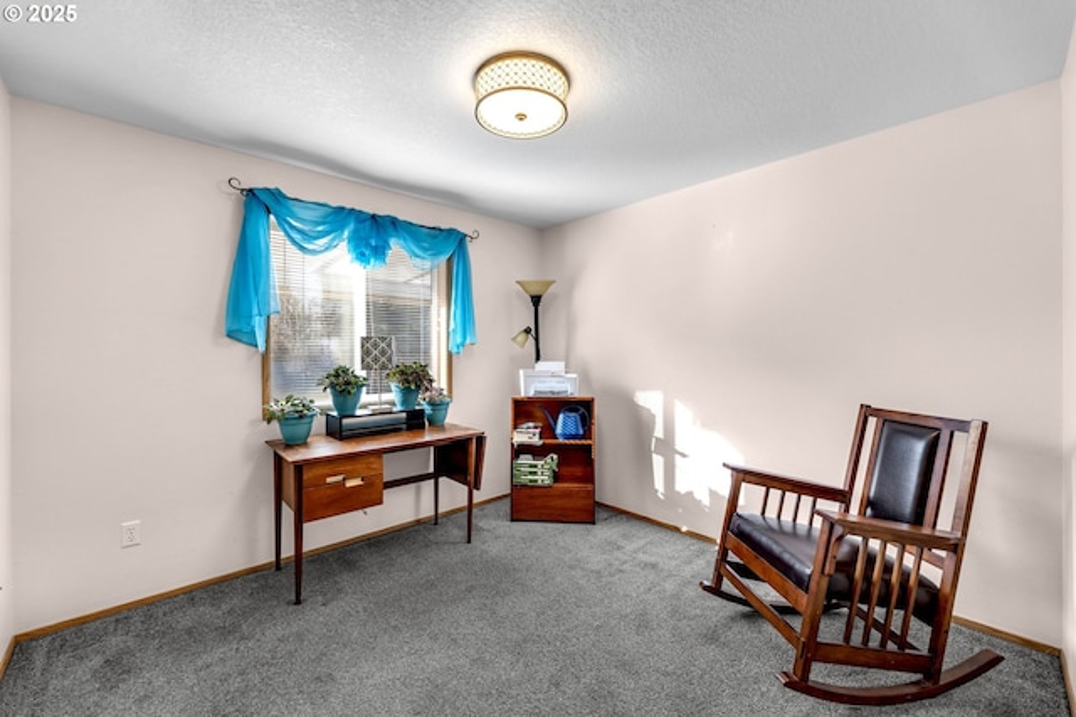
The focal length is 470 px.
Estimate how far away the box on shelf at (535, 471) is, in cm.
338.7
